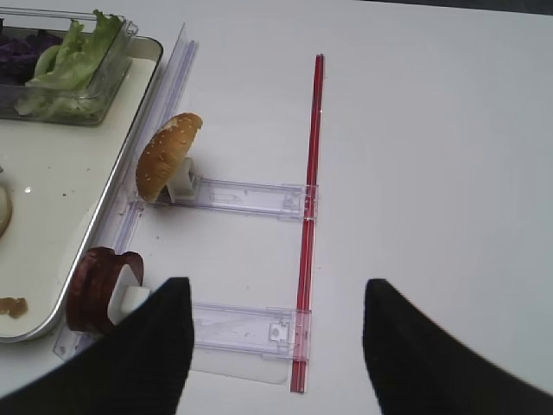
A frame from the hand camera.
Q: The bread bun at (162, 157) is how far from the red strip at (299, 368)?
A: Around 19.6 centimeters.
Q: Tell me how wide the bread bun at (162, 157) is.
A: Around 3.2 centimeters.
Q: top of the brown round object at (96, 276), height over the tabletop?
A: Around 5.9 centimeters.
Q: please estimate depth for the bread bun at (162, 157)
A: Around 34.1 centimeters.
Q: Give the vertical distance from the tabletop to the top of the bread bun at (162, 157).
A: Around 7.8 centimeters.
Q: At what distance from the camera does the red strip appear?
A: Around 31.9 centimeters.
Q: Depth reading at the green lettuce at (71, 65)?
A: Around 44.0 centimeters.
